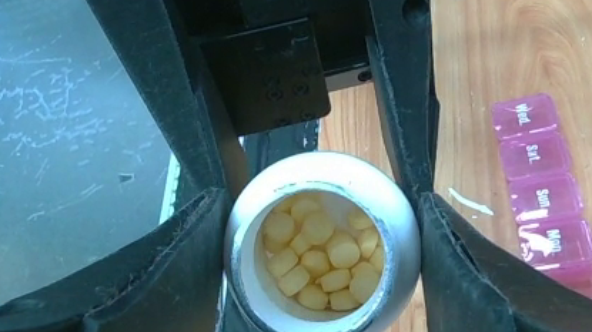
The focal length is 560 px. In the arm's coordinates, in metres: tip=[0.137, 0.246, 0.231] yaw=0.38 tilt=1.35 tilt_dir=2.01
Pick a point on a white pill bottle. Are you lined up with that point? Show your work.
White pill bottle: pixel (344, 181)
Where the gripper would land if it went straight down: (324, 207)
Offset right in the picture ~ 0.011 m
Offset up in the picture ~ 0.000 m
Picture right, in the arm's axes = (cos(yaw), sin(yaw)) = (cos(0.38), sin(0.38)) = (0.929, 0.371)
Picture up, in the arm's axes = (-sin(yaw), cos(yaw)) = (-0.371, 0.929)
Move = offset right * picture right + offset up * picture up = 0.011 * (0.929, 0.371) + 0.000 * (-0.371, 0.929) = (0.010, 0.004) m
Target = tip + move = (0.137, 0.246) + (0.010, 0.004) = (0.147, 0.250) m
Length of the move = sqrt(0.010**2 + 0.004**2) = 0.011 m
Lined up (within 0.02 m)? 0.011 < 0.02, so yes
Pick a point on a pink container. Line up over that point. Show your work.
Pink container: pixel (525, 116)
Where the gripper would land if it went straight down: (324, 207)
Offset right in the picture ~ 0.069 m
Offset up in the picture ~ 0.124 m
Picture right, in the arm's axes = (cos(yaw), sin(yaw)) = (cos(0.38), sin(0.38)) = (0.929, 0.371)
Picture up, in the arm's axes = (-sin(yaw), cos(yaw)) = (-0.371, 0.929)
Move = offset right * picture right + offset up * picture up = 0.069 * (0.929, 0.371) + 0.124 * (-0.371, 0.929) = (0.018, 0.141) m
Target = tip + move = (0.137, 0.246) + (0.018, 0.141) = (0.155, 0.387) m
Length of the move = sqrt(0.018**2 + 0.141**2) = 0.142 m
Lined up before the move (within 0.02 m)? 0.142 >= 0.02, so no
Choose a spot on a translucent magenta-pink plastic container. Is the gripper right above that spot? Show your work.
Translucent magenta-pink plastic container: pixel (541, 153)
Where the gripper would land if it went straight down: (324, 207)
Offset right in the picture ~ 0.074 m
Offset up in the picture ~ 0.096 m
Picture right, in the arm's axes = (cos(yaw), sin(yaw)) = (cos(0.38), sin(0.38)) = (0.929, 0.371)
Picture up, in the arm's axes = (-sin(yaw), cos(yaw)) = (-0.371, 0.929)
Move = offset right * picture right + offset up * picture up = 0.074 * (0.929, 0.371) + 0.096 * (-0.371, 0.929) = (0.033, 0.117) m
Target = tip + move = (0.137, 0.246) + (0.033, 0.117) = (0.170, 0.363) m
Length of the move = sqrt(0.033**2 + 0.117**2) = 0.122 m
Lined up (within 0.02 m)? 0.122 >= 0.02, so no
